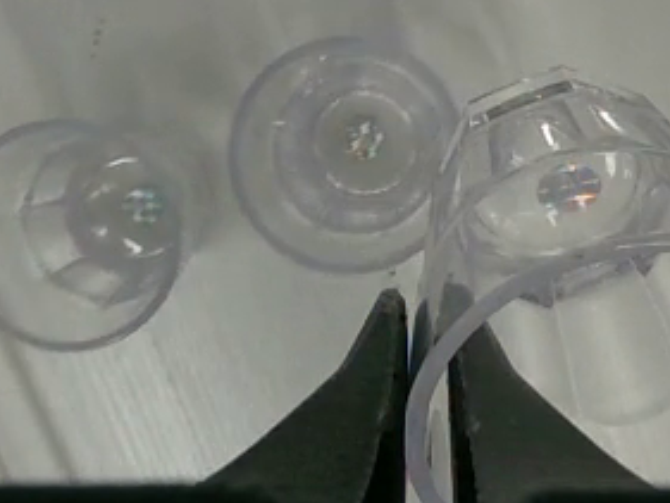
Looking through the camera, the spot at pixel 63,423 is about 0.347m away.
The z-distance from the camera to the spot at pixel 249,396 is 0.338m.
The distance between the lens and the spot at pixel 354,65 is 0.315m.
From where the picture was taken, the spot at pixel 101,177 is about 0.329m away.
A string stretched from the spot at pixel 63,423 to the spot at pixel 396,134 would measure 0.156m.
The depth at the spot at pixel 396,134 is 0.317m.
Measured from the camera, the spot at pixel 468,330 is 0.123m away.
The photo places the spot at pixel 432,170 at a depth of 0.317m.
